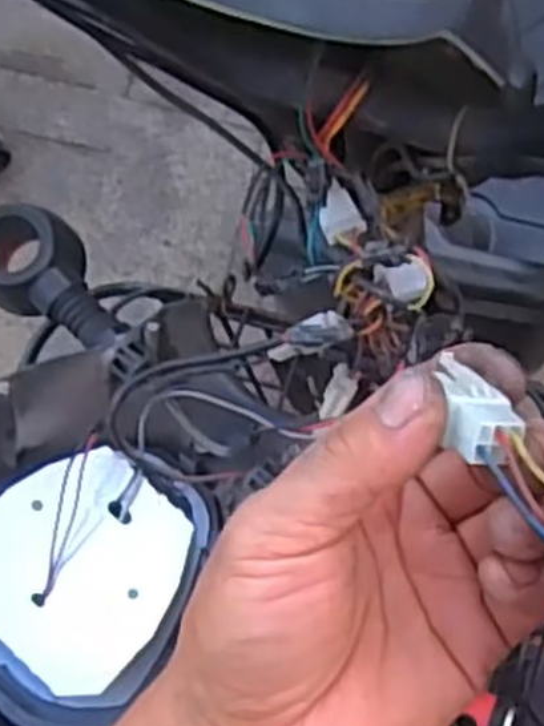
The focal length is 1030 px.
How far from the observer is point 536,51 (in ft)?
3.05

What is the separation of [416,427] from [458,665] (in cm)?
7.3

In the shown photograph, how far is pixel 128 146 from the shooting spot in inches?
53.07

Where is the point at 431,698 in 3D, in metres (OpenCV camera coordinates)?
(0.042, 0.089, 0.267)

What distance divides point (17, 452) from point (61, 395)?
0.139 ft

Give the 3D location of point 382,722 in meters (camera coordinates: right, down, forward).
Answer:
(0.029, 0.094, 0.263)

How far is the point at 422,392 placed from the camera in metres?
0.25

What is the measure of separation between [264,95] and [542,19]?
57.3cm

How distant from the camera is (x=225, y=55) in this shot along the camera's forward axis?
1.447 ft

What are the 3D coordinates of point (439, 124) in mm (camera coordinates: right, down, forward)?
(68, -97, 422)

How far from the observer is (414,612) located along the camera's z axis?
0.912 ft

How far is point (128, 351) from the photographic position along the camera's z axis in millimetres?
488

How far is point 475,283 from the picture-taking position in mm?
628

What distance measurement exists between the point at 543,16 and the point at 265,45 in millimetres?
576

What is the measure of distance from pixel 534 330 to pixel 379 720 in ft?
1.45

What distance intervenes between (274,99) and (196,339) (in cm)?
12.6

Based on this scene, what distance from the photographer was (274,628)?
0.812 ft

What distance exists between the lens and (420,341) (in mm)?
429
